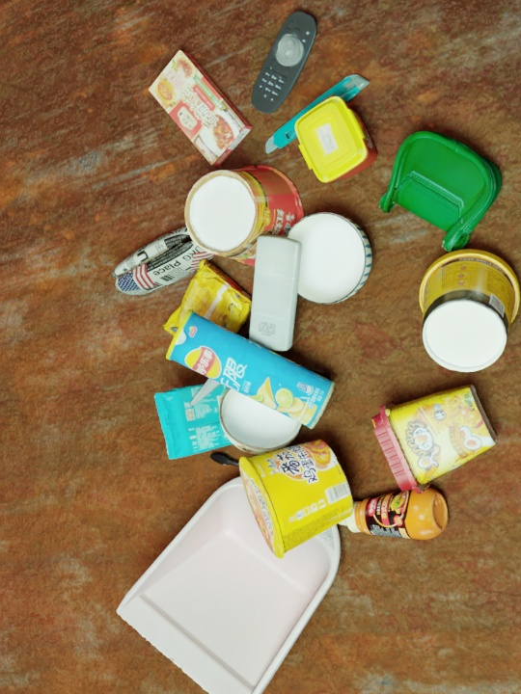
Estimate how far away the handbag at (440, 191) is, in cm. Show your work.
Endpoints: (398, 150), (489, 208)
True size ≈ 13.1 cm
Size in the image = √((489 - 398)² + (208 - 150)²) = 108 px
Focal length ≈ 890 px
Distance = focal length × true size / size in the image = 890 × 13.1 / 108 = 108.0 cm
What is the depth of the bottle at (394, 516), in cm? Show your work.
Endpoints: (340, 524), (448, 509)
True size ≈ 14.1 cm
Size in the image = √((448 - 340)² + (524 - 509)²) = 109 px
Distance = focal length × true size / size in the image = 890 × 14.1 / 109 = 115.1 cm
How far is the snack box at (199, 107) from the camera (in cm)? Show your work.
Endpoints: (163, 68), (235, 148)
True size ≈ 15.0 cm
Size in the image = √((235 - 163)² + (148 - 68)²) = 108 px
Distance = focal length × true size / size in the image = 890 × 15.0 / 108 = 123.6 cm
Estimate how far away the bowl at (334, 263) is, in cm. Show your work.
Endpoints: (326, 211), (326, 304)
True size ≈ 12.0 cm
Size in the image = 304 - 211 = 93 px
Distance = focal length × true size / size in the image = 890 × 12.0 / 93 = 114.8 cm
